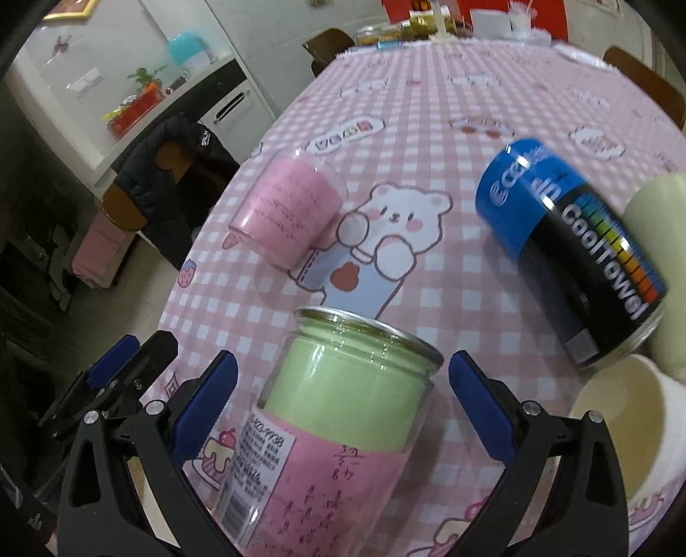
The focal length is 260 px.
I want to know how far the surface at [202, 217] is from the camera.
91.6 cm

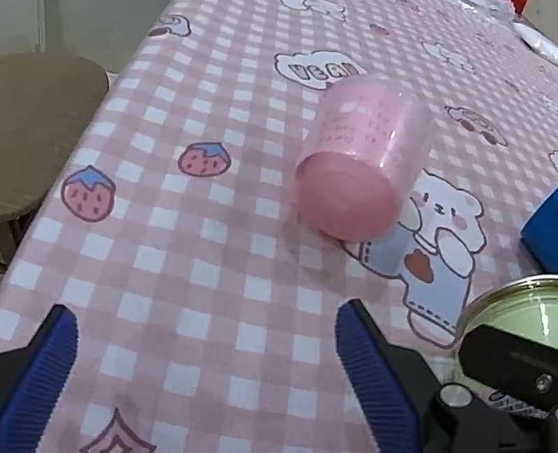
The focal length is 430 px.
I want to know how far the surface at [114, 378] is from the camera.
14.1 cm

